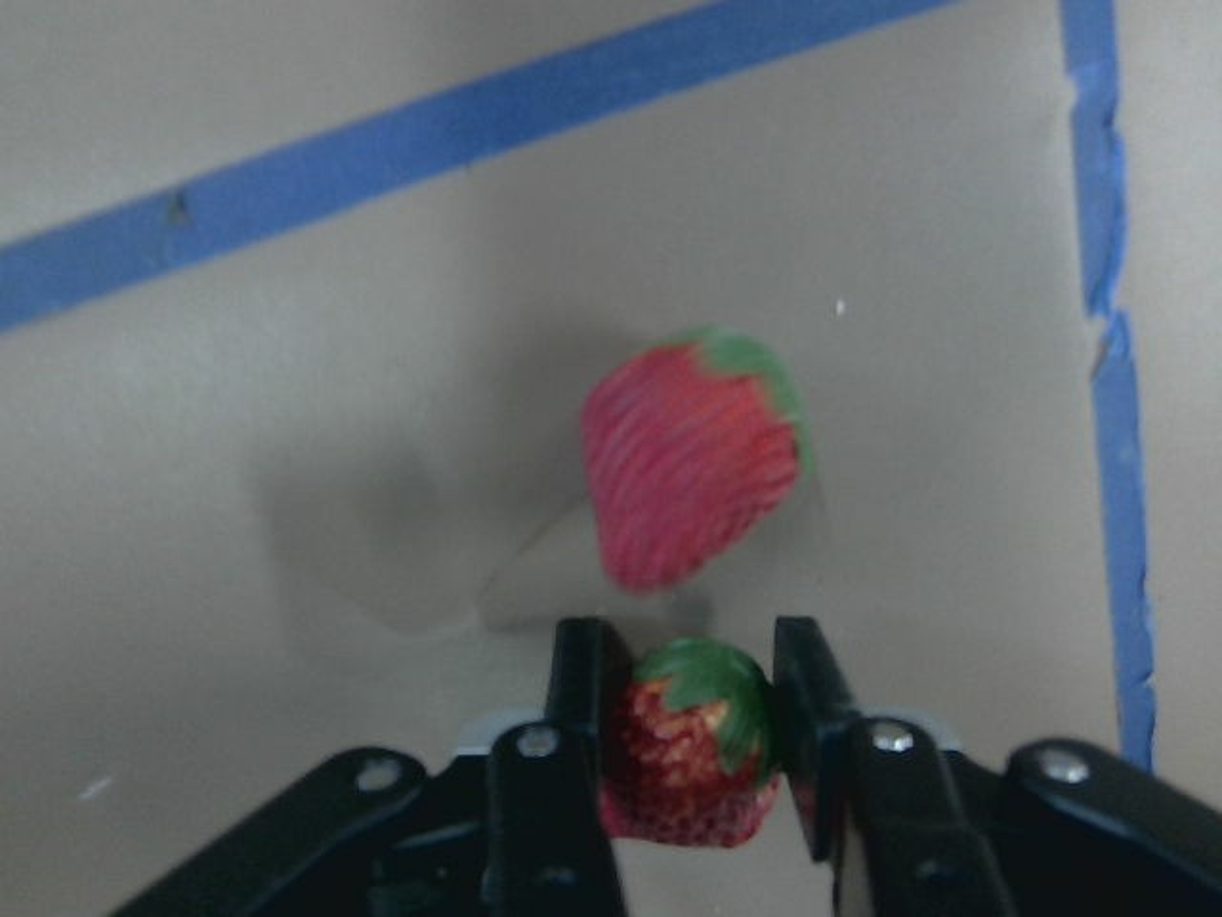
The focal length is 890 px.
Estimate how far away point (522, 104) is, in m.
0.124
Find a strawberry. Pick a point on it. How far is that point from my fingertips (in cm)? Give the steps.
Where the fingertips would meet: pixel (690, 672), depth ~ 15.9 cm
Strawberry: pixel (690, 763), depth ~ 13.2 cm
Forward = object depth - fingertip depth = 13.2 - 15.9 = -2.7 cm
Right of the fingertips ~ -0.2 cm
Down from the fingertips ~ 0.7 cm
Distance = sqrt(forward**2 + right**2 + down**2) = sqrt((-2.7)**2 + (-0.2)**2 + 0.7**2) = 2.8 cm
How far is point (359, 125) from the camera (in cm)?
12.0
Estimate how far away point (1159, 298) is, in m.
0.163
